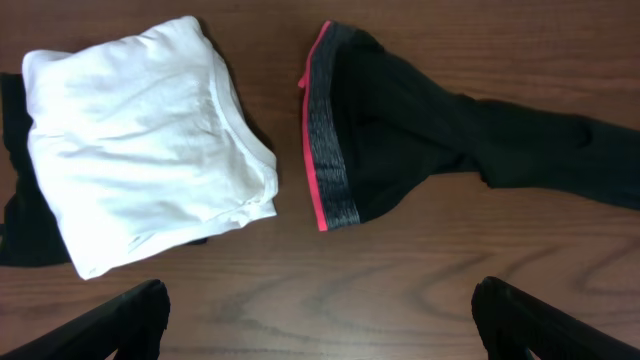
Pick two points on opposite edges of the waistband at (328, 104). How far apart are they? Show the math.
Real span ≈ 25.3 cm
Endpoints: (328, 21), (330, 229)
Apparent span = √((330 - 328)² + (229 - 21)²) = 208 px
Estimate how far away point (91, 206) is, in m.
0.275
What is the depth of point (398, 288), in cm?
36.5
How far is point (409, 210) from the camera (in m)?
0.378
